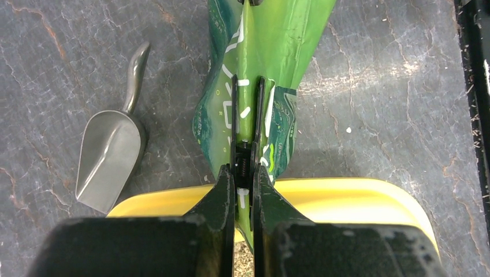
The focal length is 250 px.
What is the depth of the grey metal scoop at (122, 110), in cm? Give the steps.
Actual span ≈ 22.7 cm
Edges: (94, 208), (141, 44)
Apparent span = √((141 - 94)² + (208 - 44)²) = 171 px
Depth = focal length · actual span / apparent span = 250 · 22.7 / 171 = 33.2 cm
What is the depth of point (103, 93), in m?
0.361
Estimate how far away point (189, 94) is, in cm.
34.8
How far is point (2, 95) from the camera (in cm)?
37.7
